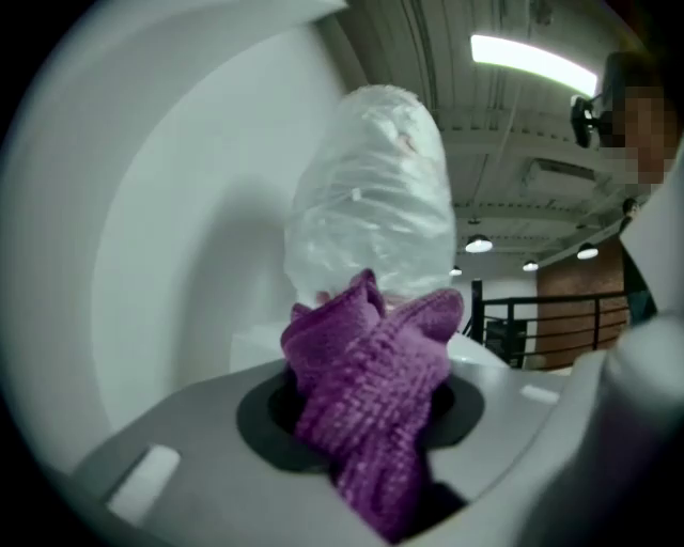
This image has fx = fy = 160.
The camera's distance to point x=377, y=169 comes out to 0.141 m.
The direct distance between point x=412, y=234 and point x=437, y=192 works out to 0.069 m.
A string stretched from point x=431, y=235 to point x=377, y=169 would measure 0.083 m.
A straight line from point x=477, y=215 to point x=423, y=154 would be 3.589 m long.
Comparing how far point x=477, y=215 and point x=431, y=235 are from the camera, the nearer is point x=431, y=235.
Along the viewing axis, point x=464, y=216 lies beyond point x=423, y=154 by 2.532 m.
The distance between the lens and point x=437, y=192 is 0.154 m.
